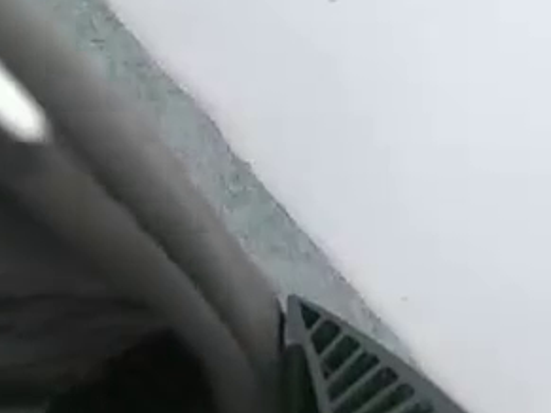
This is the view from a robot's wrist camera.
At what distance from the camera does the surface at (326, 402) appear? No need to be exact.
Answer: Estimated at 11cm.
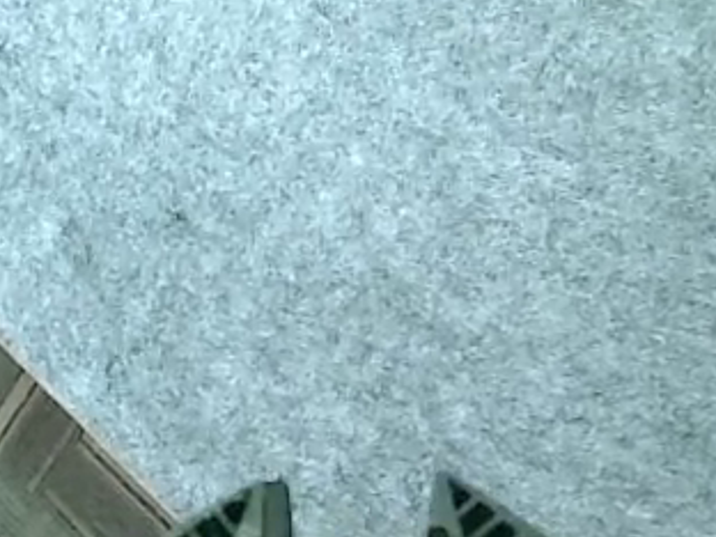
At what distance from the camera does the surface at (72, 242) appear? No need to be exact.
Answer: Estimated at 37cm.
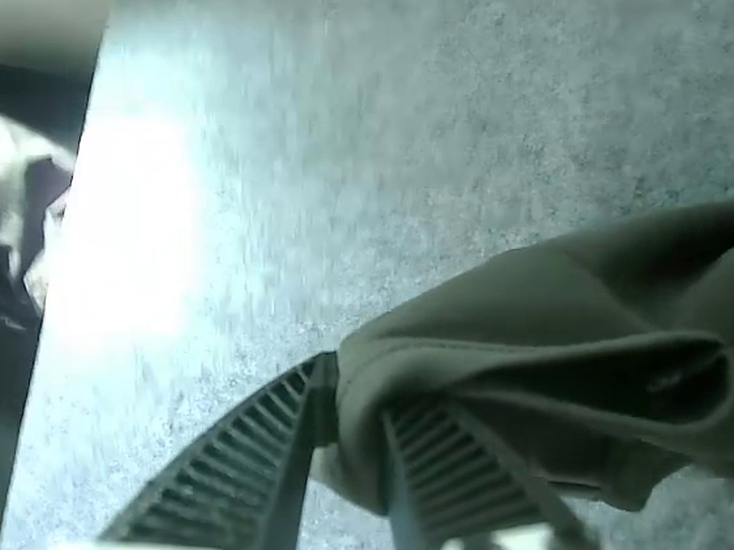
At what distance from the camera does the surface at (445, 104) appear? No need to be exact.
Answer: Estimated at 37cm.
